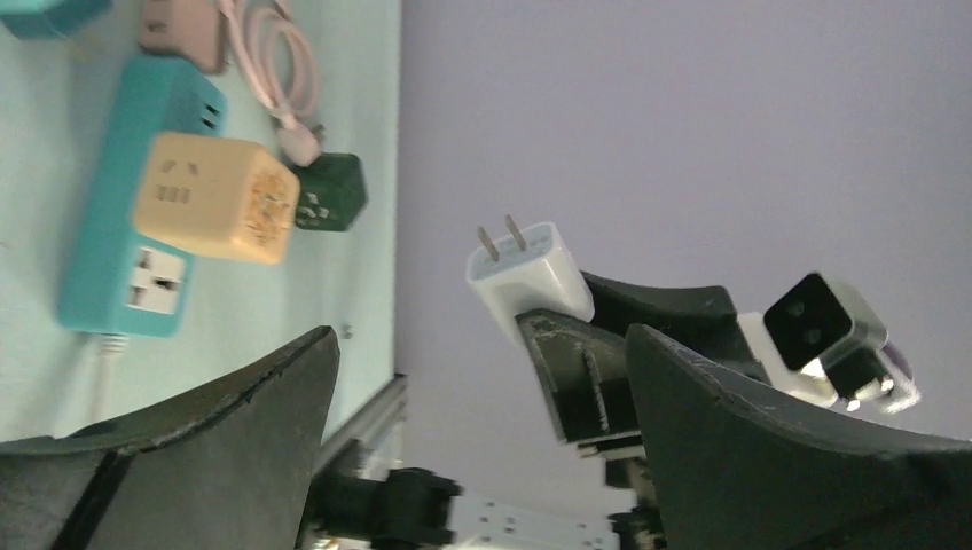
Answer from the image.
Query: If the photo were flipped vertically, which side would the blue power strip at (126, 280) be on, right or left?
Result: left
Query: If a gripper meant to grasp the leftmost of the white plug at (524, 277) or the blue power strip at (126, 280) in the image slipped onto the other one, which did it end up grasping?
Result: the white plug
